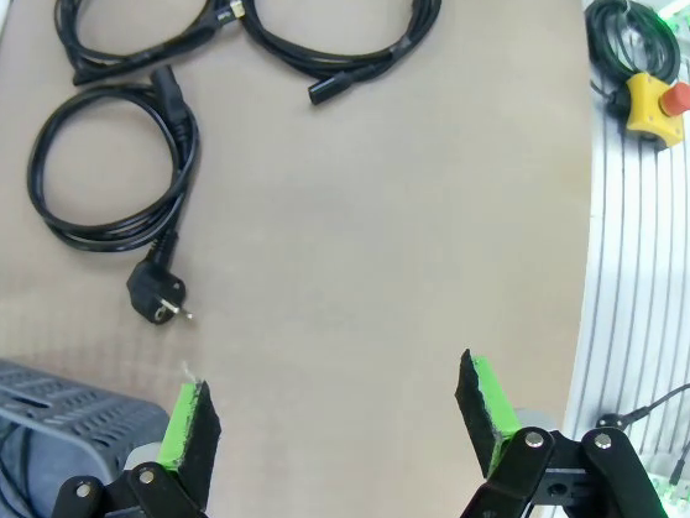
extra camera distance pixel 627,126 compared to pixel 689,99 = 78mm
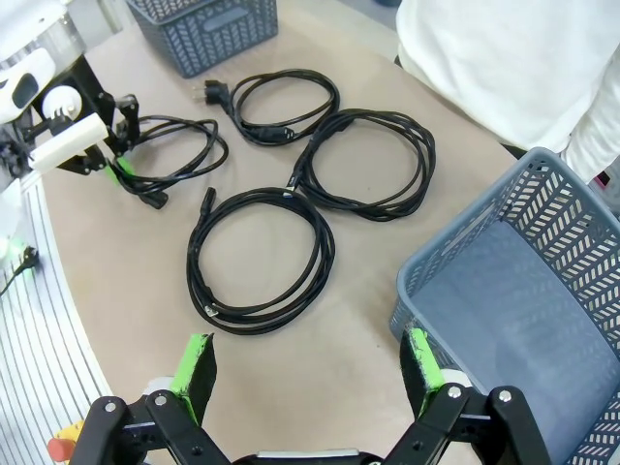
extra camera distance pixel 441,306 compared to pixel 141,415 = 265mm
